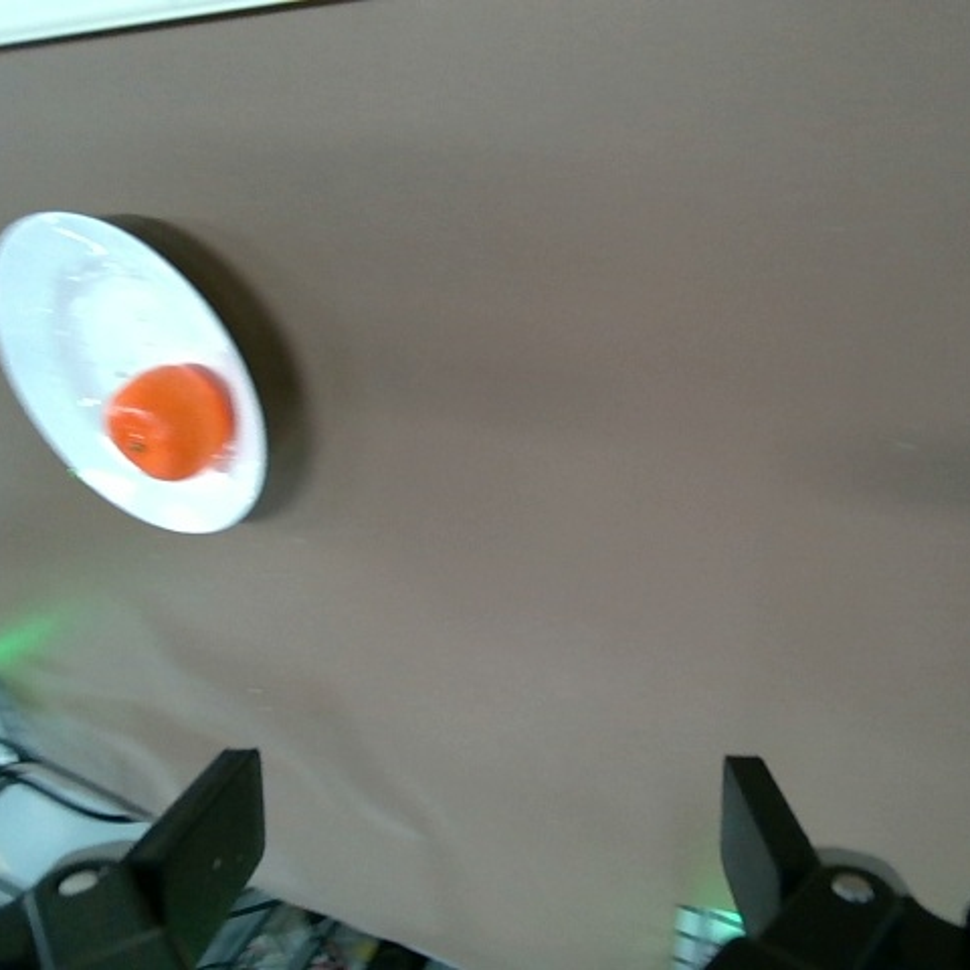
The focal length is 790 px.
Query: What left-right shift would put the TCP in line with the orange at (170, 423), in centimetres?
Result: It comes to 22.1 cm to the left.
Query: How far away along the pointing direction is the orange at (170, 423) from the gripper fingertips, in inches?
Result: Looks like 13.0 in.
